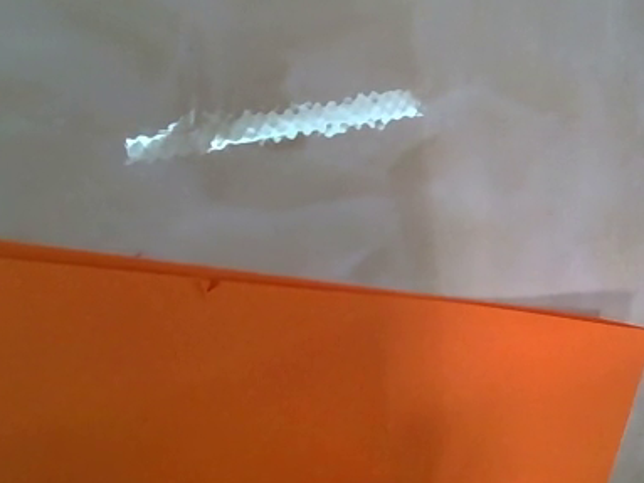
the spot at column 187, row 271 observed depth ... 7.2 centimetres.
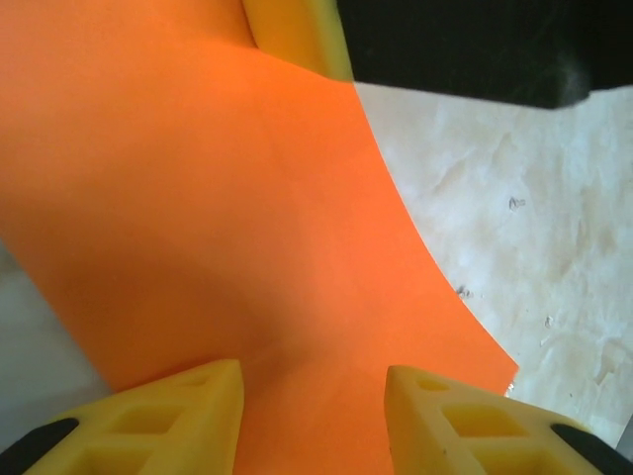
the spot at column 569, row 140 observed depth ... 20.0 centimetres.
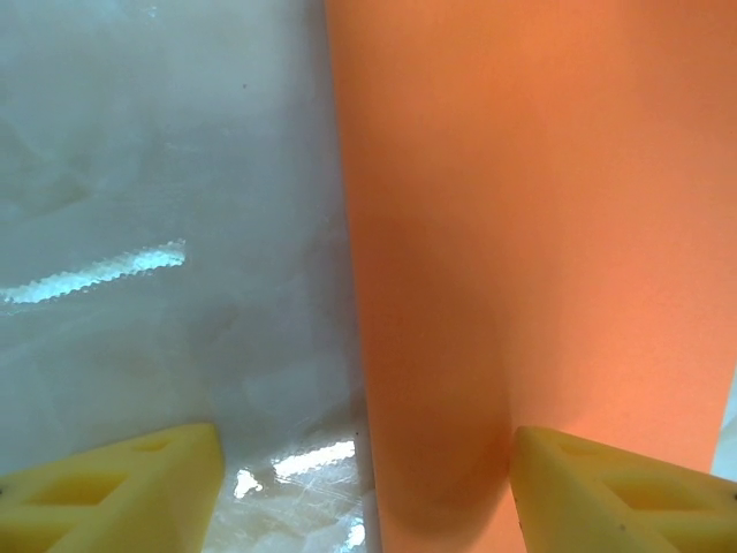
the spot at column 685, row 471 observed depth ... 7.0 centimetres.
